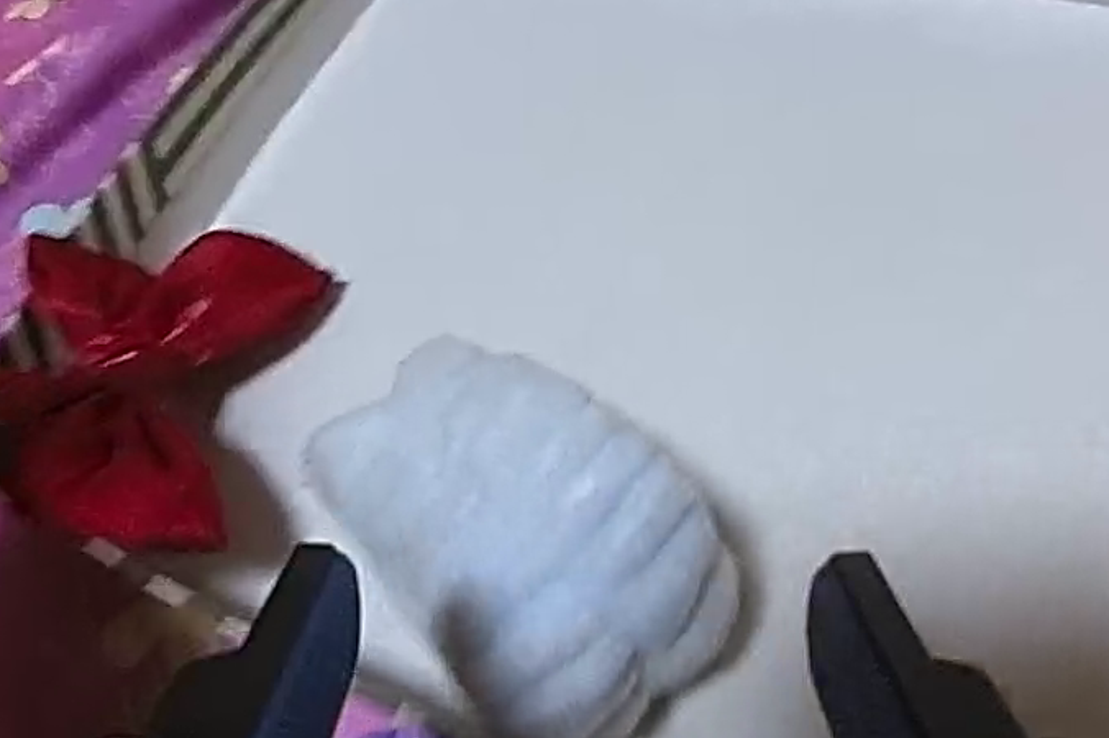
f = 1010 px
Prompt: Horizontal direction for moving the red bow to the pale blue fluffy scrunchie? (left/right)
Response: right

Prompt: In image coordinates, must the red bow move up or down to reach the pale blue fluffy scrunchie?
Response: down

Prompt: to bring the pale blue fluffy scrunchie to the red bow, closer to camera or farther from camera?
Response: farther

